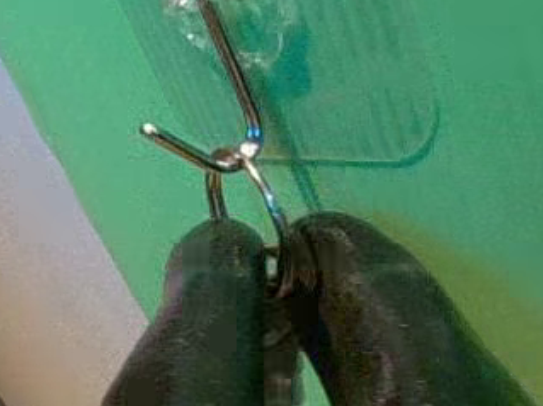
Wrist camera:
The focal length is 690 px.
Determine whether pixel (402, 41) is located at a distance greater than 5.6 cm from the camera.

yes

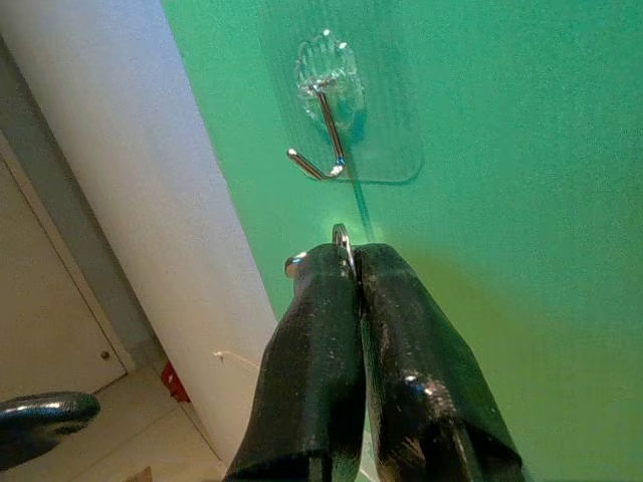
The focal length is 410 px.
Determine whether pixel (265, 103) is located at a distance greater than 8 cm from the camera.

yes

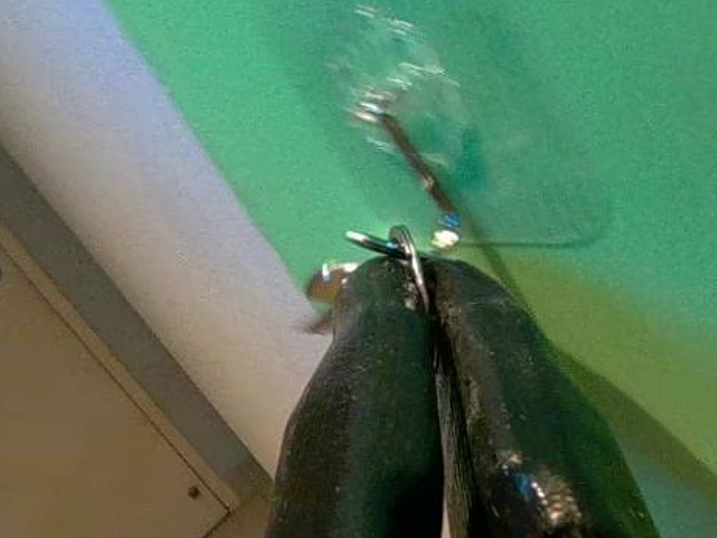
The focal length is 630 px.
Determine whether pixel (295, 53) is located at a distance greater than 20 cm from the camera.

no

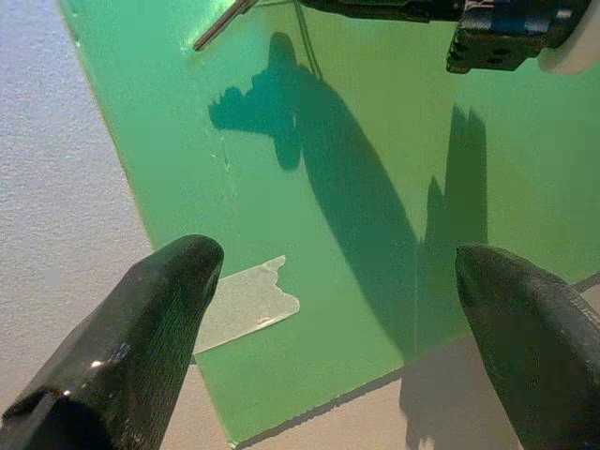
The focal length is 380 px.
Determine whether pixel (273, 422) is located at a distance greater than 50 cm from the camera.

no

